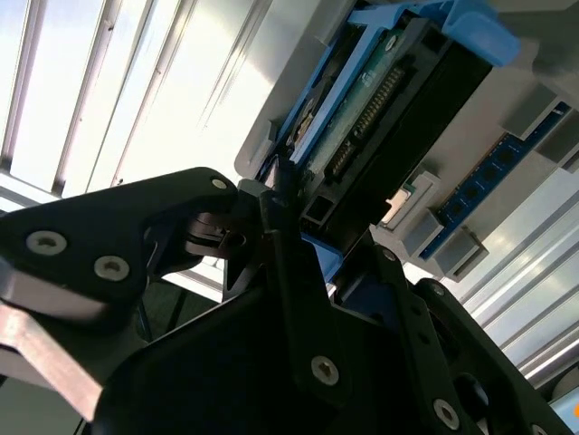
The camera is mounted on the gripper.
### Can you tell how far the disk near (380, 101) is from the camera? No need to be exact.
Roughly 11 centimeters.

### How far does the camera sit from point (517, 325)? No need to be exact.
Roughly 35 centimeters.

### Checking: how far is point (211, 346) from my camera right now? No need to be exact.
Roughly 7 centimeters.

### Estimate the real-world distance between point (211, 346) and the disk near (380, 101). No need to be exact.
Roughly 8 centimeters.

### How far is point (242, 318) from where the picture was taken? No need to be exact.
Roughly 8 centimeters.

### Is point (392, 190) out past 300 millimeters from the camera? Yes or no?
No.

